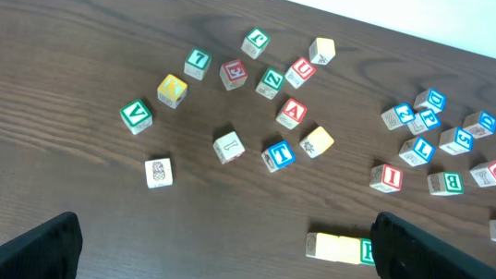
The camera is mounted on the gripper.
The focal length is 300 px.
Hey, how wide's the plain-topped cube located at column 228, row 147? In millimetres, please. Roughly is fine.
=> 36 millimeters.
Not the length, the width: how wide is the yellow-topped cube located at column 173, row 87? In millimetres, please. Roughly is fine.
=> 36 millimeters.
Checking: how far is the plain-topped cube located at column 228, row 147 from my camera right now? In millimetres, please. Roughly is fine.
=> 395 millimeters.
The yellow-topped cube located at column 173, row 87 — depth? In millimetres, please. Roughly is fine.
=> 410 millimeters.
